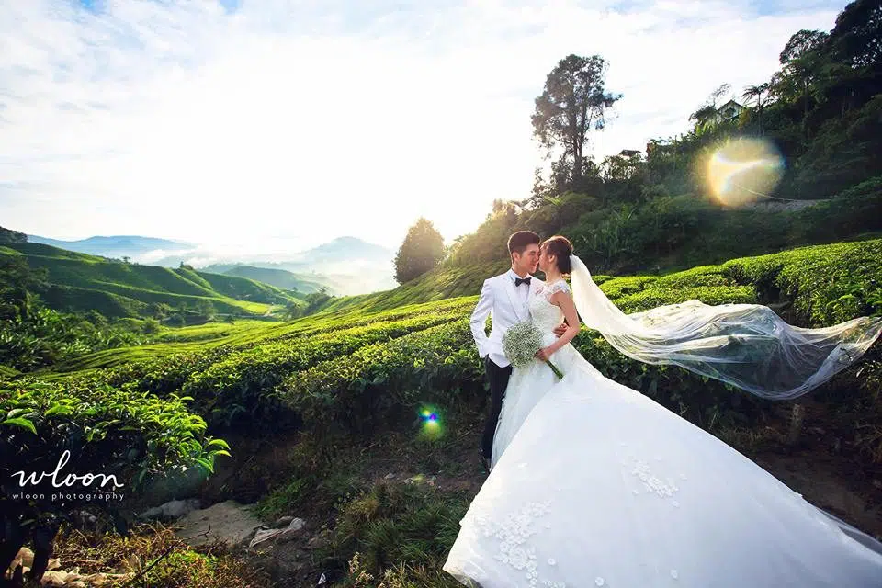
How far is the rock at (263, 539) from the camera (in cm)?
452.3
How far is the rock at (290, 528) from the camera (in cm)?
461.3
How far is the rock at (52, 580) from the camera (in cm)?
333.2
